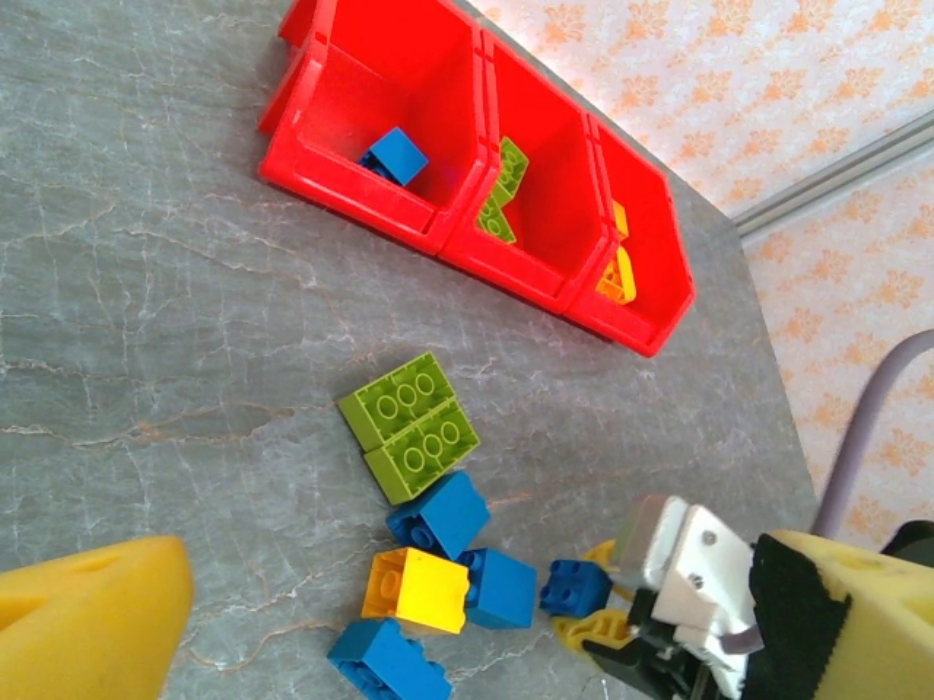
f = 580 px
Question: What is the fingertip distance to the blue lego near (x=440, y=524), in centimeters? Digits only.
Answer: 20.6

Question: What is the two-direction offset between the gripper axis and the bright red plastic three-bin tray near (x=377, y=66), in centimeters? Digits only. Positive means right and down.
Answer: [-7.1, -7.8]

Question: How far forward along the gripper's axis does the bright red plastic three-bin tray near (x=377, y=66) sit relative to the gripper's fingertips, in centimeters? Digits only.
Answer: 41.7

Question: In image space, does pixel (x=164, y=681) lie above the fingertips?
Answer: no

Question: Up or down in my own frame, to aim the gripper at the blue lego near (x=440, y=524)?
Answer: down

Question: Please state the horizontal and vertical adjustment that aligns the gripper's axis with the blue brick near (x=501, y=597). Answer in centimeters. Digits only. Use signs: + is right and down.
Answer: [1.8, 17.6]

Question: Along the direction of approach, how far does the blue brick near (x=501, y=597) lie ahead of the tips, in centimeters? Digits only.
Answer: 14.6

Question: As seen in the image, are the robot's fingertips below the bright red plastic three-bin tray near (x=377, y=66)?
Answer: yes

